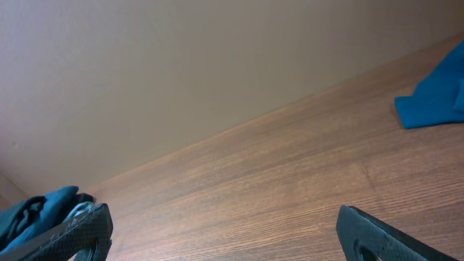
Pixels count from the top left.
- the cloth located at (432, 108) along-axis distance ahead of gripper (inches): 10.0
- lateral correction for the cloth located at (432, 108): right
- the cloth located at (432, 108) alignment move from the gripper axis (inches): right by 11.6 and down by 1.6
